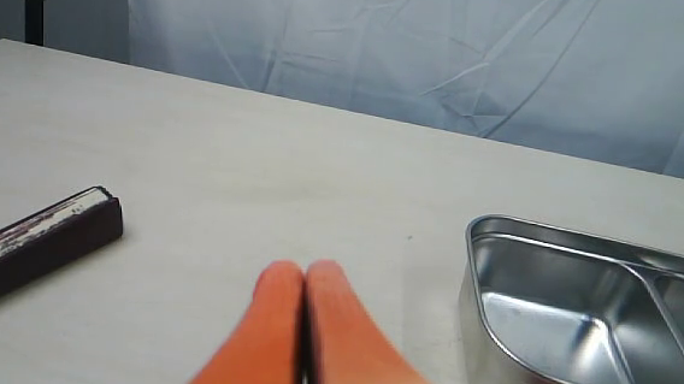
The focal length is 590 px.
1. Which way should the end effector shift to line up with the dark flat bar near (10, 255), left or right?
Left
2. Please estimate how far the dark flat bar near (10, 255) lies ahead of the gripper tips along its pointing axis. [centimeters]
22.0 cm
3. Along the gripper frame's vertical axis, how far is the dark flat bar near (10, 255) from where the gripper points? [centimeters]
Down 11.7 cm
